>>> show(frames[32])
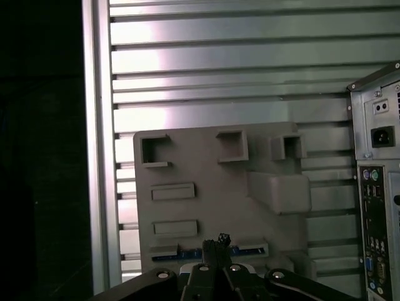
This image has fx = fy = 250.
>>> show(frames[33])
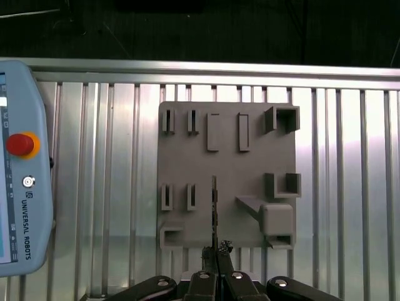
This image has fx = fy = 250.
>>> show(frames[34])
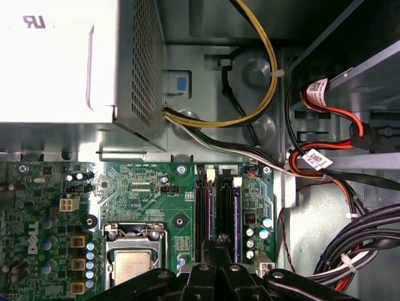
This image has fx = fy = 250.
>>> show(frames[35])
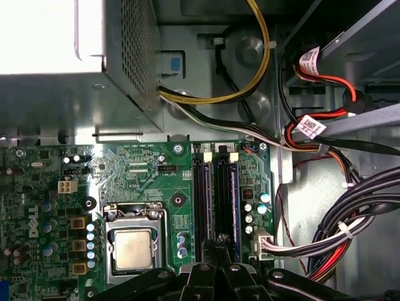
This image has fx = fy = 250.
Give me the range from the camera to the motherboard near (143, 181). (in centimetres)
21.1

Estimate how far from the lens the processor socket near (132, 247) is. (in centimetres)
20.3

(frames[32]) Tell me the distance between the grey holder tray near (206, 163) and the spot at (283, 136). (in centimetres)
10.0

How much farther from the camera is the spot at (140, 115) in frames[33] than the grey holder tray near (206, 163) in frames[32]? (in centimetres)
5.4

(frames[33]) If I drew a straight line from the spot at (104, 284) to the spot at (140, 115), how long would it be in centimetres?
25.7

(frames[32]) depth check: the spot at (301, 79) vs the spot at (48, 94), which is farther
spot at (48, 94)

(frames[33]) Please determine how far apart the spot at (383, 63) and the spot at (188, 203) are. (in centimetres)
141.2

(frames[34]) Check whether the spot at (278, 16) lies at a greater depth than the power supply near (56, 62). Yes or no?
Yes.

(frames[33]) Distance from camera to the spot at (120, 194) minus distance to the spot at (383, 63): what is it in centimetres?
-87.6

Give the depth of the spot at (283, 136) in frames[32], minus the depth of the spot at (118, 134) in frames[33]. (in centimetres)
-8.5

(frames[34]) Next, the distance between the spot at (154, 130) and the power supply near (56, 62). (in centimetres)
8.1

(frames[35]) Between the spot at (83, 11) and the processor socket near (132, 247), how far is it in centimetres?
17.8

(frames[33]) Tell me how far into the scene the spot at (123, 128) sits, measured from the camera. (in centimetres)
37.4

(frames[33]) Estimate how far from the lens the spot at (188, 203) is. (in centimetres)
34.2

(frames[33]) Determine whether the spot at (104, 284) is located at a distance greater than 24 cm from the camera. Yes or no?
Yes.

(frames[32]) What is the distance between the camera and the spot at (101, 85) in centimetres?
33.0

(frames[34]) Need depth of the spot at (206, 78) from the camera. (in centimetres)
22.9

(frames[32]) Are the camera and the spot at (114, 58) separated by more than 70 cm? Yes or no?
No.

